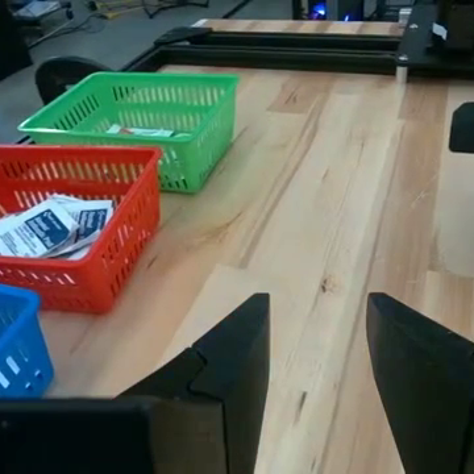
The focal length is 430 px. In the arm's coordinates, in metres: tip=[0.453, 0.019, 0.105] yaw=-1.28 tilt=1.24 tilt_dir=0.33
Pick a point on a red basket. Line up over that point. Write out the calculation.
Red basket: at (17, 224)
Where the gripper would land: below the picture
Offset right in the picture ~ -0.205 m
Offset up in the picture ~ 0.164 m
Picture right, in the arm's axes = (cos(yaw), sin(yaw)) = (cos(-1.28), sin(-1.28)) = (0.287, -0.958)
Picture up, in the arm's axes = (-sin(yaw), cos(yaw)) = (0.958, 0.287)
Move = offset right * picture right + offset up * picture up = -0.205 * (0.287, -0.958) + 0.164 * (0.958, 0.287) = (0.098, 0.243) m
Goal = tip + move = (0.453, 0.019) + (0.098, 0.243) = (0.551, 0.262) m
Length of the move = sqrt(0.098**2 + 0.243**2) = 0.262 m
Lined up before moving (within 0.02 m)? 0.262 >= 0.02, so no
